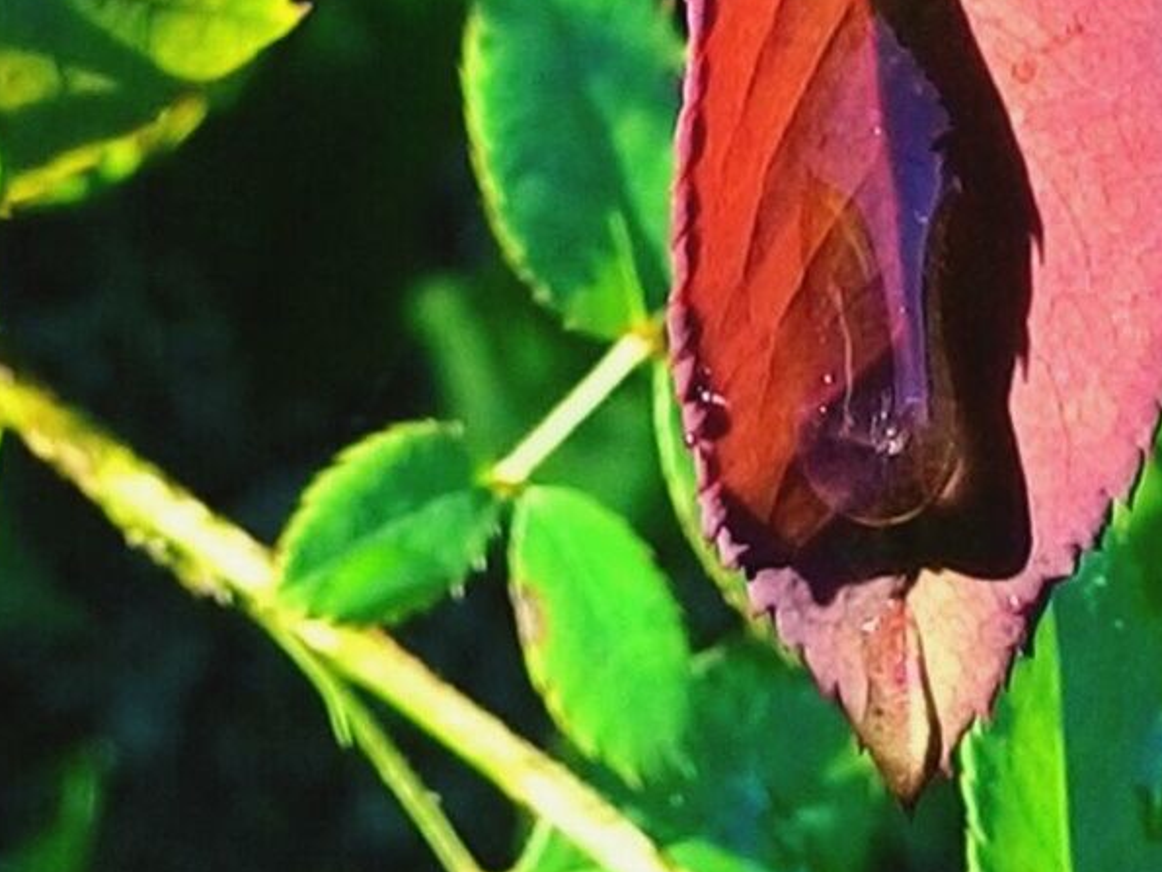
which is deeper the small green leaflet at pixel (572, 112) or the dew drop at pixel (888, 322)
(A) the small green leaflet (B) the dew drop
Answer:
A
what length is the dew drop at pixel (888, 322)
(A) 16 millimeters (B) 68 millimeters (C) 33 millimeters
Answer:
A
How far off is the small green leaflet at pixel (572, 112) from the dew drop at pixel (888, 322)?
(A) 29 millimeters (B) 119 millimeters (C) 46 millimeters (D) 74 millimeters
Answer:
D
